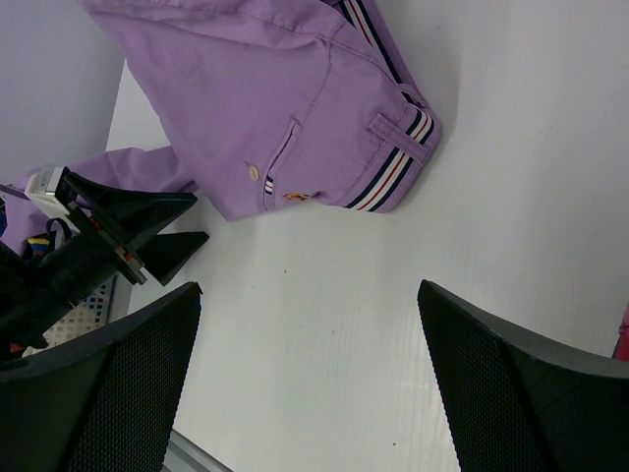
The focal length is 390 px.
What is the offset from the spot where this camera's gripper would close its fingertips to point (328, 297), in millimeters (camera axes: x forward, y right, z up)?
(193, 16, -33)

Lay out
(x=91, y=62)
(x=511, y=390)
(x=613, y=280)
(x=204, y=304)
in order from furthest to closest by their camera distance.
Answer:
(x=91, y=62), (x=204, y=304), (x=613, y=280), (x=511, y=390)

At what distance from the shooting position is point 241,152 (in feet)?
1.146

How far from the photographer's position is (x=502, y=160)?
0.873ft

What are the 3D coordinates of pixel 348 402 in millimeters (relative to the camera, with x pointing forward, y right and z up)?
(311, 29, -135)

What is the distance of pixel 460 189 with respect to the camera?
11.10 inches

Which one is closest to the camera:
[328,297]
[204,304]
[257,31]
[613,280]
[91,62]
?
[613,280]

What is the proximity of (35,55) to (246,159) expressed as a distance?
0.647 meters

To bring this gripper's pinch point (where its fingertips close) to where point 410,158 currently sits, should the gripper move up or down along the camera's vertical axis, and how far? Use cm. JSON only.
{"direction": "up", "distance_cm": 7.9}

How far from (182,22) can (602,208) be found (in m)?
0.314

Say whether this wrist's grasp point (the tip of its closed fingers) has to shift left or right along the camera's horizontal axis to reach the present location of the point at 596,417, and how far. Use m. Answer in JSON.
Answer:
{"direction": "right", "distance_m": 0.044}

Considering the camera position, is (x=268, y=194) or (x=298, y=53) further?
(x=268, y=194)

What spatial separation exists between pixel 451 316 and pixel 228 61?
0.274 meters

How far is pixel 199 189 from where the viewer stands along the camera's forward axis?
507 millimetres

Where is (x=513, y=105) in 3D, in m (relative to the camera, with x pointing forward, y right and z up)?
(0.268, 0.141, 0.092)

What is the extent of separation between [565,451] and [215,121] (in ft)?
1.125

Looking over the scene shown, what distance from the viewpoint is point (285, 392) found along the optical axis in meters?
0.356

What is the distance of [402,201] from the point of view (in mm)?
312

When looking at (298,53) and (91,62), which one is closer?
(298,53)

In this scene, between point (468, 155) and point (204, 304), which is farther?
point (204, 304)

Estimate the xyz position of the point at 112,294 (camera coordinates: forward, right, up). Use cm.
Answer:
(61.8, -32.4, -9.3)

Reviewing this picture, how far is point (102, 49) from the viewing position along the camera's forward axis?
800mm

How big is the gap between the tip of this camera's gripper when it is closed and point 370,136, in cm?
16.9

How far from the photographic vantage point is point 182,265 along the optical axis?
46.3 cm

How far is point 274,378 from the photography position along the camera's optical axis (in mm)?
368

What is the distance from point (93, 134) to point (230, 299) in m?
0.594

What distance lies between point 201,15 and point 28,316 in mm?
306
